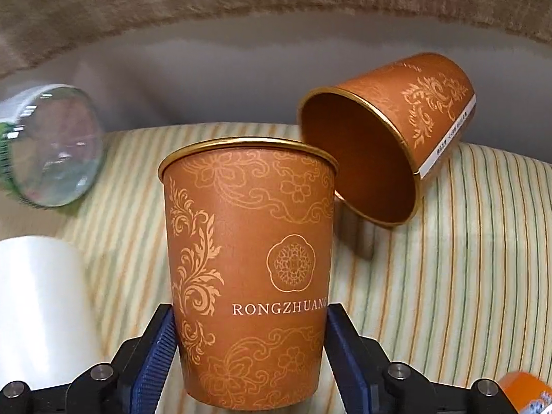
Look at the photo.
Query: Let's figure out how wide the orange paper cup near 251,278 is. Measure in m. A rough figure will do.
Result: 0.05 meters
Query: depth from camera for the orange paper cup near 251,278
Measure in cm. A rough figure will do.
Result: 9 centimeters
